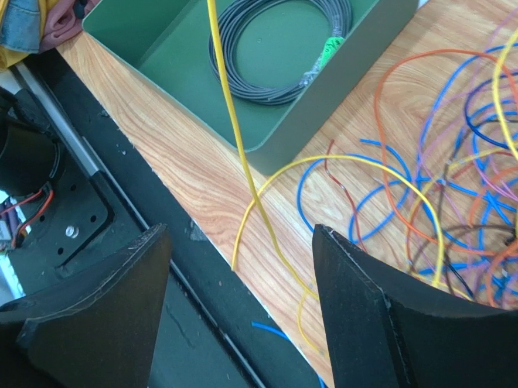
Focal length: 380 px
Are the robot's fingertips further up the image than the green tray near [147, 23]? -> no
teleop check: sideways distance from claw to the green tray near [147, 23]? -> 9 cm to the left
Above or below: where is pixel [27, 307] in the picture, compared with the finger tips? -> below
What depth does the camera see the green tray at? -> 35 cm
